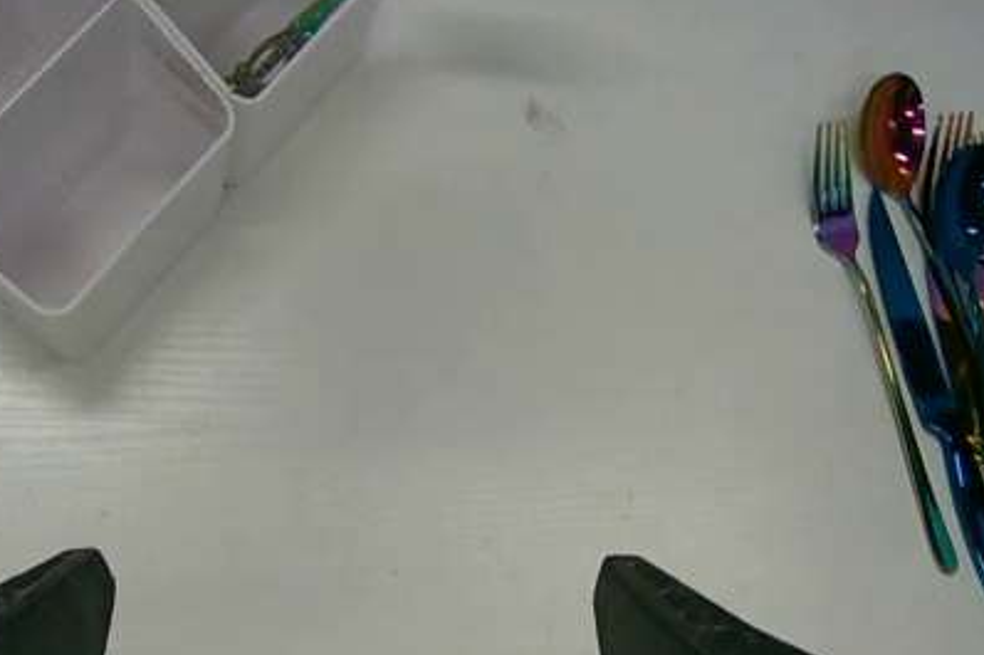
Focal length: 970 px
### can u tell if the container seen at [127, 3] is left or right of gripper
left

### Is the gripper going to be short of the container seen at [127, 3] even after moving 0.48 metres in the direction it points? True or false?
false

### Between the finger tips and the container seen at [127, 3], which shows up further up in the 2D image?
the container seen at [127, 3]

